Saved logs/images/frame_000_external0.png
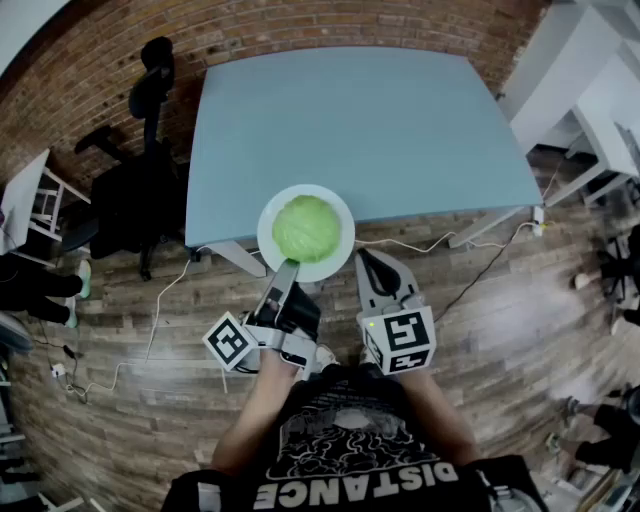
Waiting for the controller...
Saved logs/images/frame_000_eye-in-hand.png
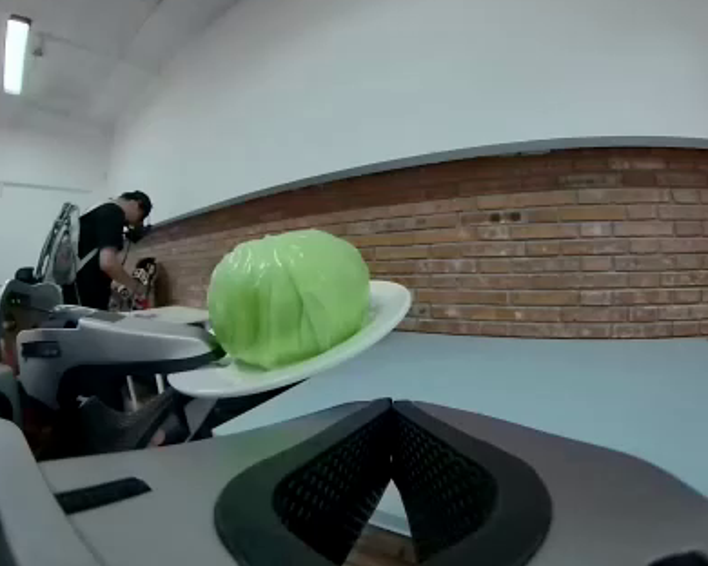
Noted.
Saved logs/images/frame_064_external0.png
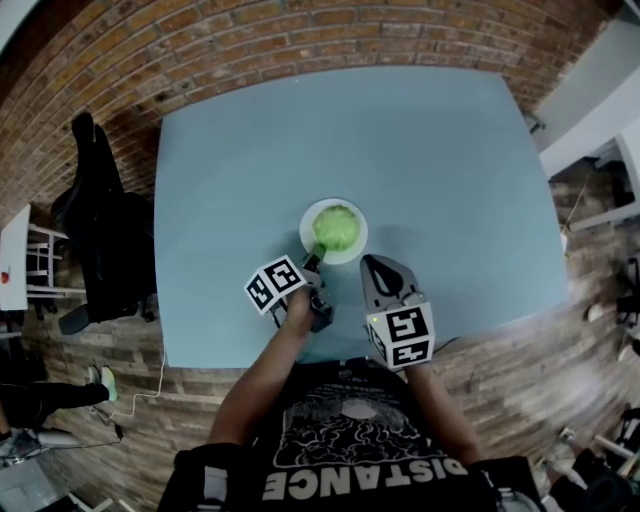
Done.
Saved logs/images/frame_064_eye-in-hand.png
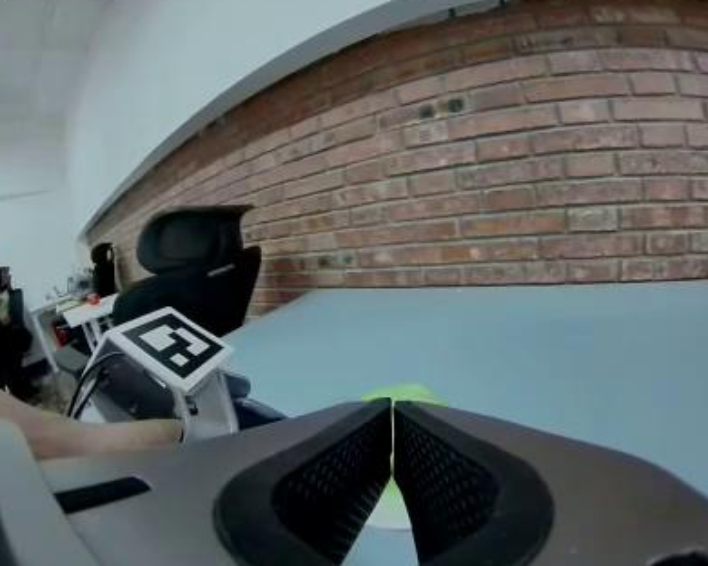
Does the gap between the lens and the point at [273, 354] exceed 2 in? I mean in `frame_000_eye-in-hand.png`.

yes

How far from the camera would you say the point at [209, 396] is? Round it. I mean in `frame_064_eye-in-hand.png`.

~6 in

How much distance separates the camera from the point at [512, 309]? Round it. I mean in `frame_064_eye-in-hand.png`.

~19 in

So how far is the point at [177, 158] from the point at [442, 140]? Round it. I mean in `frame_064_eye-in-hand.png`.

~49 in

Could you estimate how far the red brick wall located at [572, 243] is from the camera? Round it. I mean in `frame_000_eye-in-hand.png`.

~29 in

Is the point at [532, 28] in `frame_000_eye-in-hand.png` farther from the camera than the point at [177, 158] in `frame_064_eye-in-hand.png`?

no

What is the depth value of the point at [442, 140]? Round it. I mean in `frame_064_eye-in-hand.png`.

~22 in

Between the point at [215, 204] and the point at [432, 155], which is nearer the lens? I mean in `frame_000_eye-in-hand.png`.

the point at [432, 155]

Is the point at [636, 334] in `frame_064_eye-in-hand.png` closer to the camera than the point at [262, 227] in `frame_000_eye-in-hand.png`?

yes

